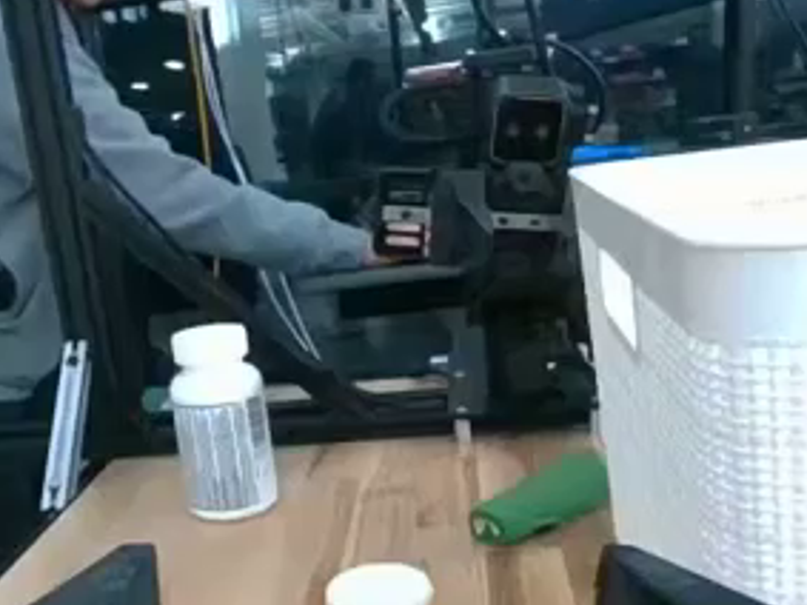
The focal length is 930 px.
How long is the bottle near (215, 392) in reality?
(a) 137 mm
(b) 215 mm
a
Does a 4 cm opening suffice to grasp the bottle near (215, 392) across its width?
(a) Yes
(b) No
b
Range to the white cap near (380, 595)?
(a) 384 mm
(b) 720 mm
a
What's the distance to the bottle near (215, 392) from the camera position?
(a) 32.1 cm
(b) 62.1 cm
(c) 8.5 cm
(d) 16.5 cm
b
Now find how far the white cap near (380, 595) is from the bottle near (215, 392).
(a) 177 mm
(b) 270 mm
b
